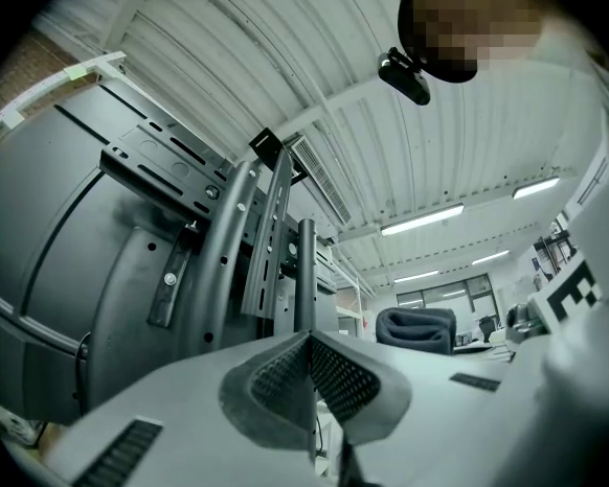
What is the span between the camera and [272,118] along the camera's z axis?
129.9 cm

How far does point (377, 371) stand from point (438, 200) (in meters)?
2.752

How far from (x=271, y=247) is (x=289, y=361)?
0.268 m

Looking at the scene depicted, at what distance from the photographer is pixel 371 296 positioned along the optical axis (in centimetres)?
450.2

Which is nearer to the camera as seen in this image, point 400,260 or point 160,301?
point 160,301

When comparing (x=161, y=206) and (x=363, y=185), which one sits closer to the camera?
(x=161, y=206)

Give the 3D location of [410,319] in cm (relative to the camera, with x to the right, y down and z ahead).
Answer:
(9.1, 6.4, 11.1)

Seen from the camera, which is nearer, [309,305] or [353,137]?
[309,305]

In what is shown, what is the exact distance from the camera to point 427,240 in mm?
2695

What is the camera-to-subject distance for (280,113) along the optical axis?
1259 mm

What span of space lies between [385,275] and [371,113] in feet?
12.108

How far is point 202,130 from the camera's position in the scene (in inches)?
51.58

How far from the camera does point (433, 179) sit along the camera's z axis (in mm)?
1645

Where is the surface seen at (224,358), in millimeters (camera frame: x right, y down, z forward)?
(-43, 61, 66)

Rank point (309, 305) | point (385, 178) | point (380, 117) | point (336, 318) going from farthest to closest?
point (385, 178)
point (380, 117)
point (336, 318)
point (309, 305)

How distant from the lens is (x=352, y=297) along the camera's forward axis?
203.8 centimetres

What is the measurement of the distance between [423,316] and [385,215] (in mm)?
2470

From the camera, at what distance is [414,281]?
4171 mm

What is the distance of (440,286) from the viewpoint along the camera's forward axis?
3.867 m

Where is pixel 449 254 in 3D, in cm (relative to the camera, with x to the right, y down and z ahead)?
(340.3, 21.1, 294.1)

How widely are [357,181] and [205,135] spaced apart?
1.775 meters

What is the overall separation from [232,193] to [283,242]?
175 millimetres

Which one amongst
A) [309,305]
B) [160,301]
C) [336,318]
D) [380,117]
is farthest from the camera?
[380,117]
